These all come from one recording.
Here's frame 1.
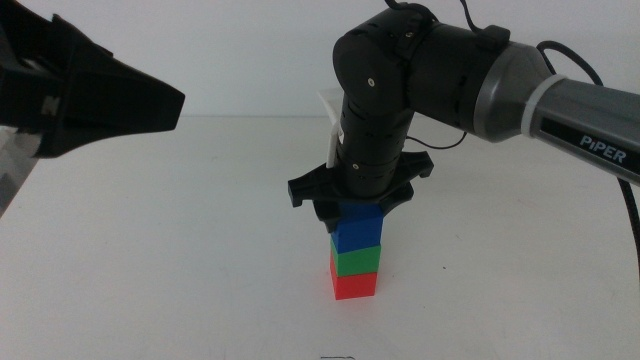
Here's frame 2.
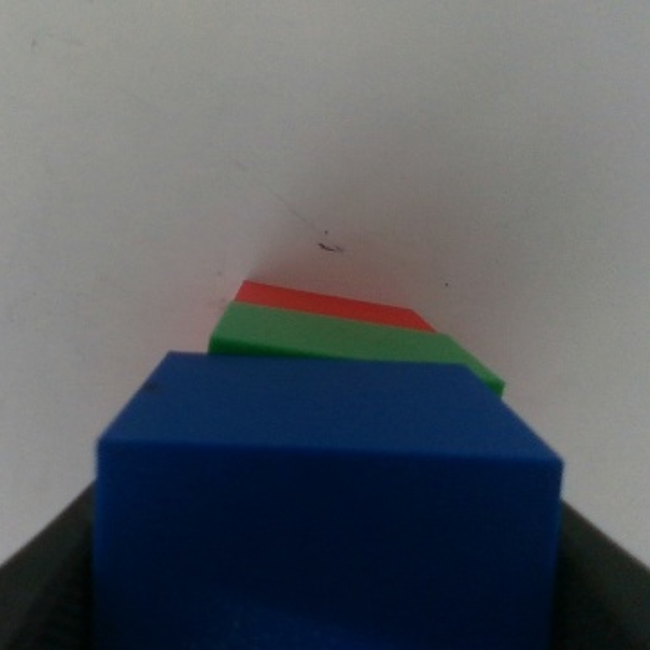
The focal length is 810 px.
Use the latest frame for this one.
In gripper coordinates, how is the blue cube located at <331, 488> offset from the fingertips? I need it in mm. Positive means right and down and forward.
1, -24, -24

